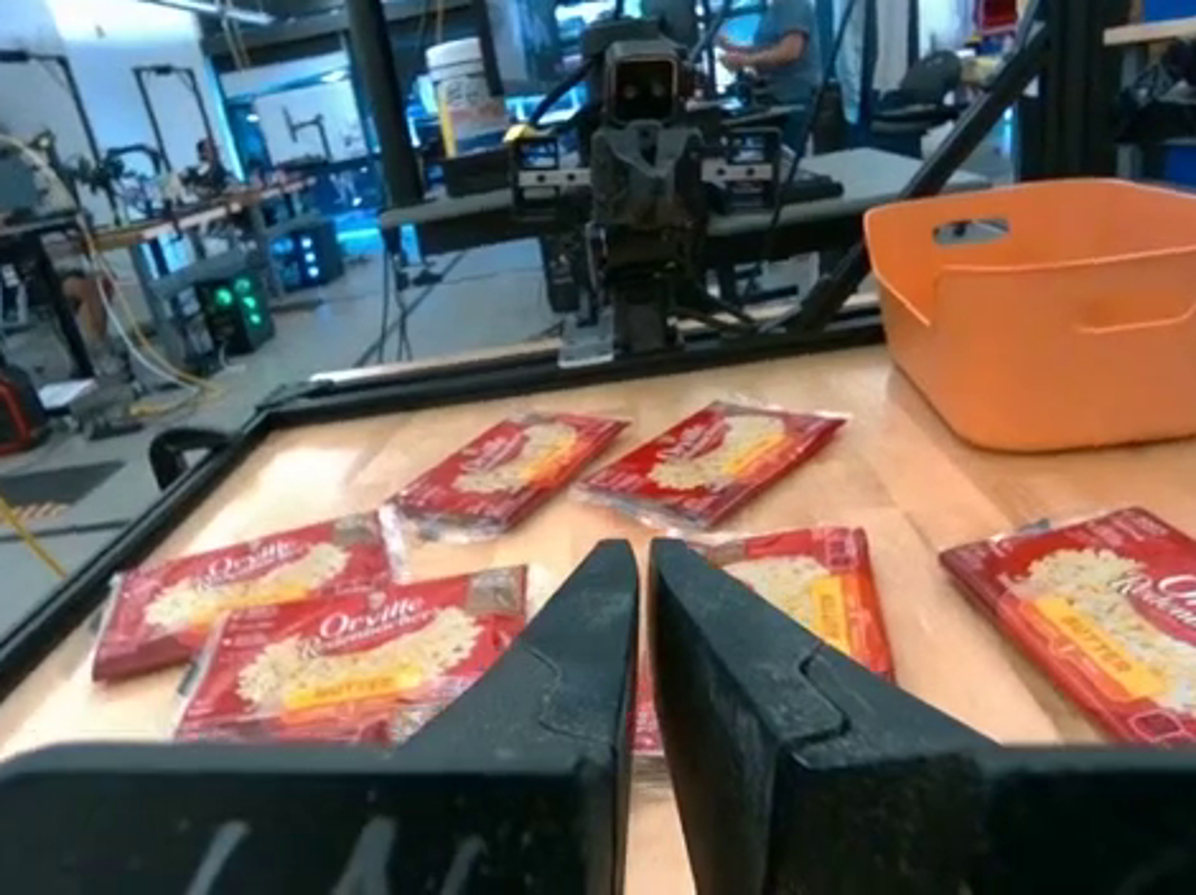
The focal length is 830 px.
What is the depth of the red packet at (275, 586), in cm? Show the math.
True size ≈ 16.6 cm
Edge pixels: (102, 630), (390, 558)
Apparent size = √((390 − 102)² + (630 − 558)²) = 297 px
Depth = focal length × true size ÷ apparent size = 830 × 16.6 ÷ 297 = 46.4 cm
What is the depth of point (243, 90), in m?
5.207
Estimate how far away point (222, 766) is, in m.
0.035
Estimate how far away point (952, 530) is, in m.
0.435
